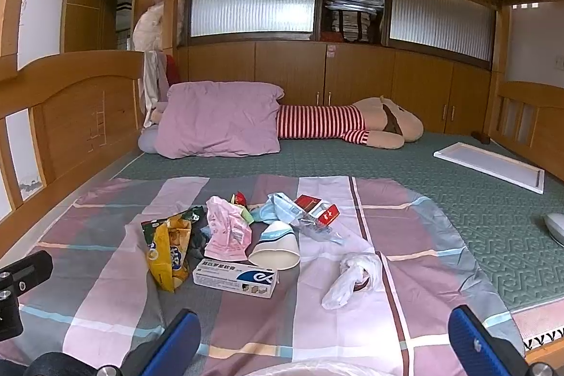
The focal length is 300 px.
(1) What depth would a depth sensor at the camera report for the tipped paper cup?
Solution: 19.9 inches
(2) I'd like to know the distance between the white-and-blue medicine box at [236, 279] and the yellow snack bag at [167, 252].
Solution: 4.7 inches
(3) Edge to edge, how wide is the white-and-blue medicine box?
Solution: 1.9 inches
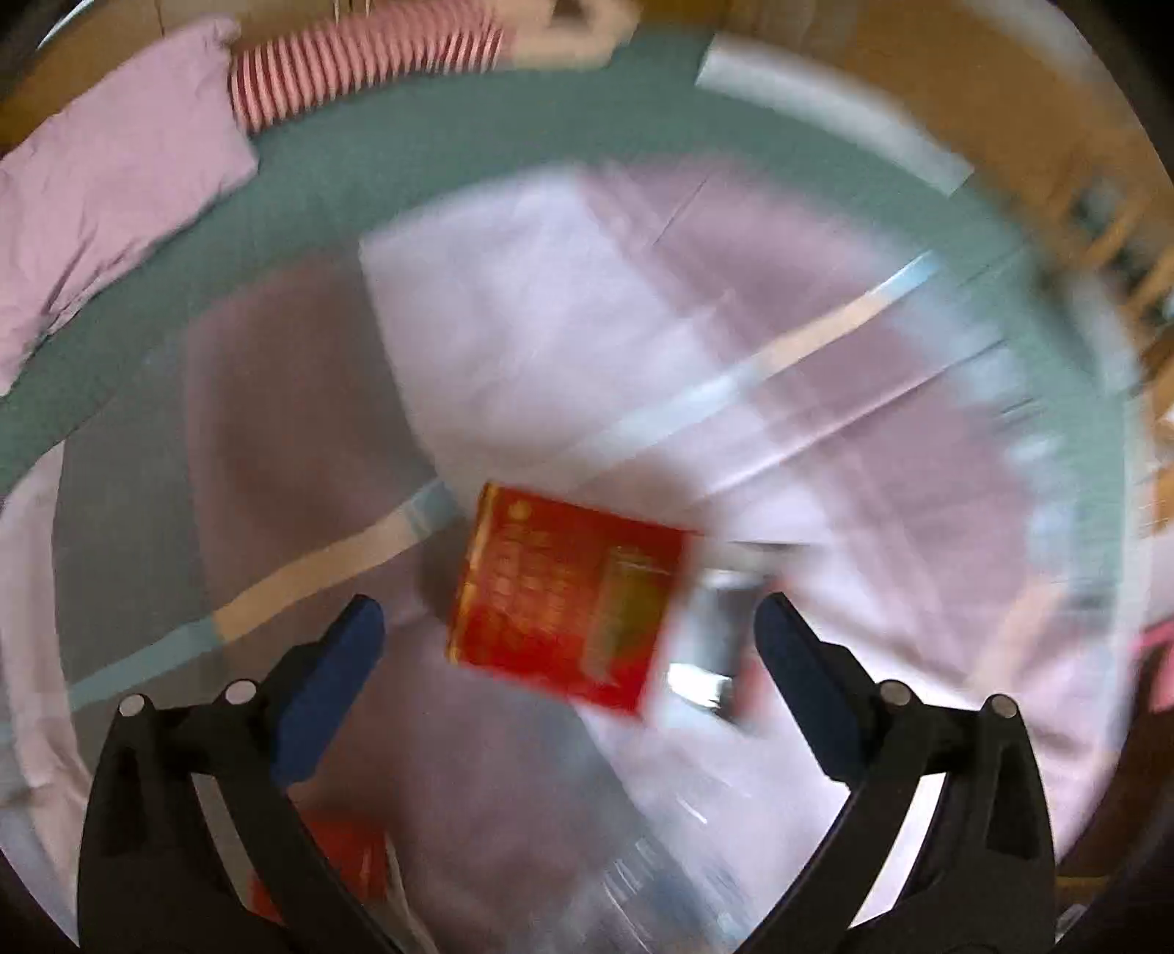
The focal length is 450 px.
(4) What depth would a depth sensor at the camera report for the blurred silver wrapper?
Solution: 5.7 inches
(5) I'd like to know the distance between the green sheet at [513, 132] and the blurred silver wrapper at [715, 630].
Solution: 16.3 inches
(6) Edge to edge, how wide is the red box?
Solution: 2.3 inches
